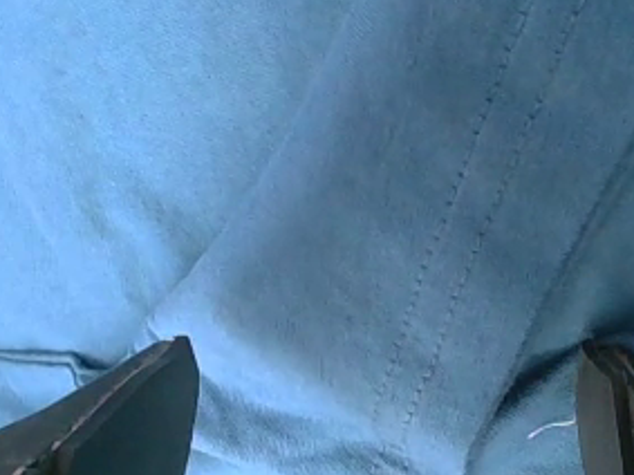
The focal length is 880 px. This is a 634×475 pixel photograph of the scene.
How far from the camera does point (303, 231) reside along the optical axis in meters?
0.156

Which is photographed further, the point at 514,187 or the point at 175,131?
the point at 175,131

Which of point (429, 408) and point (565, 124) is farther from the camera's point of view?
point (429, 408)

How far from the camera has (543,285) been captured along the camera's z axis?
13.3 cm

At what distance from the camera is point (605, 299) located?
0.438ft

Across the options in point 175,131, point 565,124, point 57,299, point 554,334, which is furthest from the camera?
point 57,299

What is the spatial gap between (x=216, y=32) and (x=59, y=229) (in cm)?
8.2

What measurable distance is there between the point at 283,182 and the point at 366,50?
0.030 metres

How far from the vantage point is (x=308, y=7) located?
15.3 centimetres

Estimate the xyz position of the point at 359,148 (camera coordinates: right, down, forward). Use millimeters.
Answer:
(7, -14, 143)

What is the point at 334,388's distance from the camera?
0.164 metres

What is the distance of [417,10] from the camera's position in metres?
0.127

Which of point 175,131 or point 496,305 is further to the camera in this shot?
point 175,131

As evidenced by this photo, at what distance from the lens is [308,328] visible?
6.39 inches

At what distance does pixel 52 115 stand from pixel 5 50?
0.018 m

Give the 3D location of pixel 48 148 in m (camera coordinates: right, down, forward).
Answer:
(-0.063, -0.021, 0.214)

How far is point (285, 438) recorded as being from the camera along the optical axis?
18.4 centimetres

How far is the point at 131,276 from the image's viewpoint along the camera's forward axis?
215 mm

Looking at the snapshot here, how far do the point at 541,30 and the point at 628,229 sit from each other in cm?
3.3

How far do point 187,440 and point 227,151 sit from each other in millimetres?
60

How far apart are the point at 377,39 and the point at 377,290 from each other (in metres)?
0.043

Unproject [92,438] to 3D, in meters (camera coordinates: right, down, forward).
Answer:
(-0.026, 0.023, 0.104)

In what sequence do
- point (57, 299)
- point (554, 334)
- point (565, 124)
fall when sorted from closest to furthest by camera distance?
point (565, 124), point (554, 334), point (57, 299)
